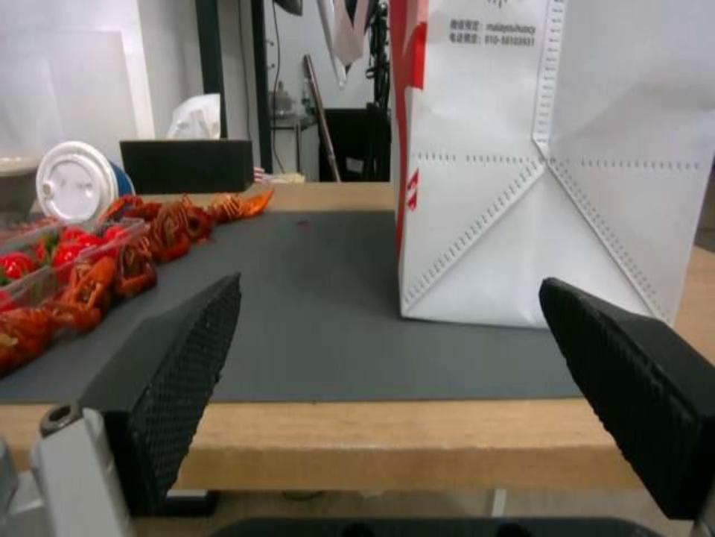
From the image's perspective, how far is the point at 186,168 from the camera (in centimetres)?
70.5

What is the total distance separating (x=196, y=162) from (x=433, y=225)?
58.9cm

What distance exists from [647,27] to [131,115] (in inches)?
33.00

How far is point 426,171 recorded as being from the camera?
25.5cm

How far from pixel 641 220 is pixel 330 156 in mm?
2545

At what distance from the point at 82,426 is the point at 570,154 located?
0.913 feet

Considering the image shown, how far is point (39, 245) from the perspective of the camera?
34.5 centimetres

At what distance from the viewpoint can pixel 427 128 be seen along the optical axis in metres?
0.248

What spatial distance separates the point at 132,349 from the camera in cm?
8.1

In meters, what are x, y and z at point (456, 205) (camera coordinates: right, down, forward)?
(0.071, -0.034, 0.259)

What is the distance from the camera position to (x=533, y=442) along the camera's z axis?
18.1 cm

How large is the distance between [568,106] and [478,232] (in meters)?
0.085

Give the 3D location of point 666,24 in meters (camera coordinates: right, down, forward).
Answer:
(0.186, -0.111, 0.215)

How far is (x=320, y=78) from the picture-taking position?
266.7 cm

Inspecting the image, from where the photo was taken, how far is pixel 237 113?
1225mm

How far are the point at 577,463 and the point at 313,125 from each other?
7.920ft

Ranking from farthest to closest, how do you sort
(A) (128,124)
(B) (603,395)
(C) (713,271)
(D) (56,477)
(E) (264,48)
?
(E) (264,48)
(A) (128,124)
(C) (713,271)
(B) (603,395)
(D) (56,477)

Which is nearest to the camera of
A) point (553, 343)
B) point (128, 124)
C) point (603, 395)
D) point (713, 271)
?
point (603, 395)

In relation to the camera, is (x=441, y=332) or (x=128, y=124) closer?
(x=441, y=332)

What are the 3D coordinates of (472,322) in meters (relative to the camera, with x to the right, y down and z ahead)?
(0.089, 0.031, 0.280)

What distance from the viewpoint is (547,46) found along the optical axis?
0.233 m

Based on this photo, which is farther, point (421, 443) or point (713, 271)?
point (713, 271)

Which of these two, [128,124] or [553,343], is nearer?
[553,343]
